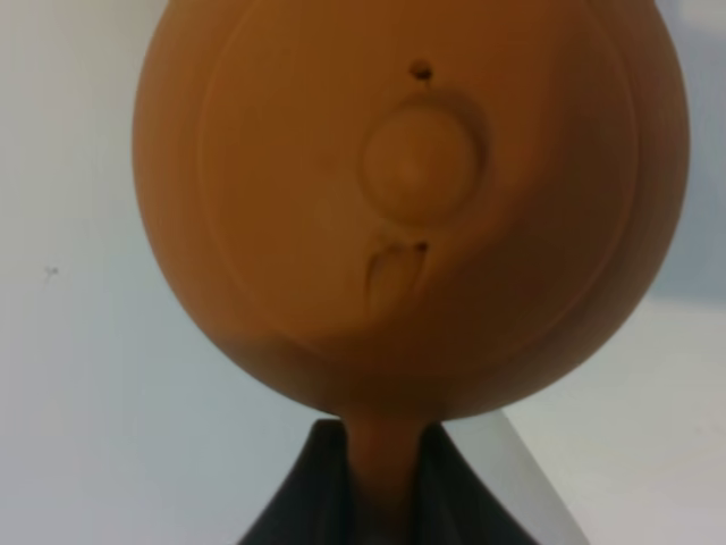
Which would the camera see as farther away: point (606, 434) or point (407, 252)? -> Point (606, 434).
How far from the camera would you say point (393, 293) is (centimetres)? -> 9.5cm.
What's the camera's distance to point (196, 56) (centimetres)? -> 9.2cm.
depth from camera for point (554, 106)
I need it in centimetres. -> 9.1cm.
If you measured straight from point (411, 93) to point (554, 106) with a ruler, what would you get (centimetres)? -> 1.9cm.
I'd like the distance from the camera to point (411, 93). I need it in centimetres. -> 8.8cm.
